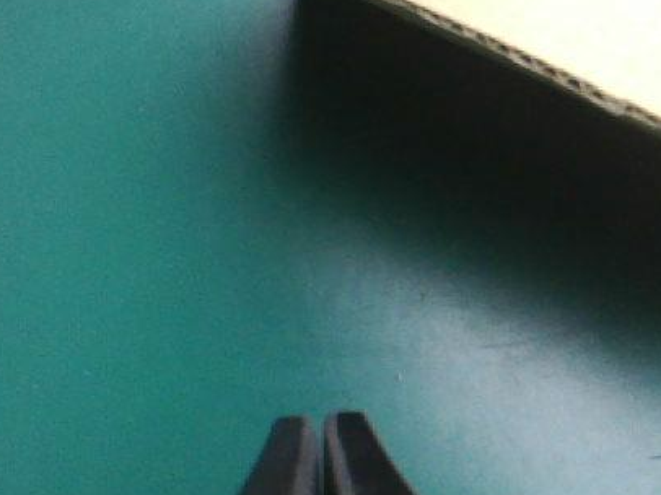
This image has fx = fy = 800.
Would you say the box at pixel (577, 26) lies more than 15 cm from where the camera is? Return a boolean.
True
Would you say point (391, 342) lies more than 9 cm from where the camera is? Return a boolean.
True
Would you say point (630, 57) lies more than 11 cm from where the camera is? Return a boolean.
True
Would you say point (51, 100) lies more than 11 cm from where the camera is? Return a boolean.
True
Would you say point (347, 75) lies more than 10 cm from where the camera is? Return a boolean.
True
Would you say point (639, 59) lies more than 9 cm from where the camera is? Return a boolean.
True
